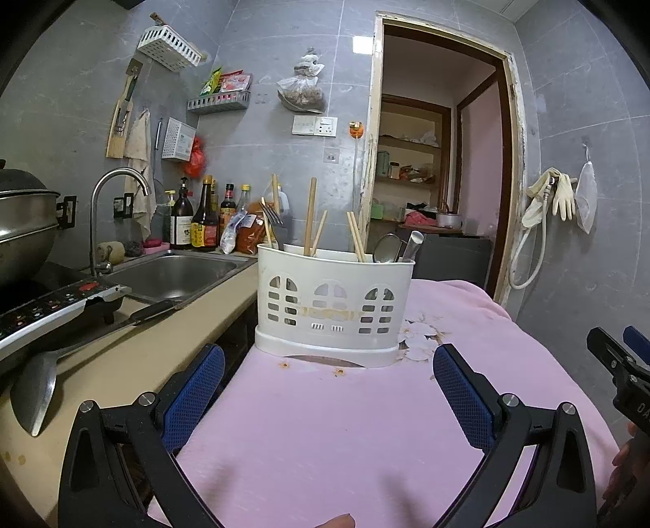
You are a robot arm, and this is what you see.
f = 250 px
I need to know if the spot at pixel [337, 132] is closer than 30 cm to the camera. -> No.
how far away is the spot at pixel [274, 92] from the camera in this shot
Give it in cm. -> Close to 82 cm.
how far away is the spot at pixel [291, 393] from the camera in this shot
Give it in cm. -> Its depth is about 23 cm.
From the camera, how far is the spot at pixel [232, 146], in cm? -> Close to 89 cm.
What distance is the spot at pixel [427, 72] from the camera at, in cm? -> Around 155 cm.
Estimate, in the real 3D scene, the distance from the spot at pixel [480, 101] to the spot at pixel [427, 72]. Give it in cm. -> 64 cm or so.
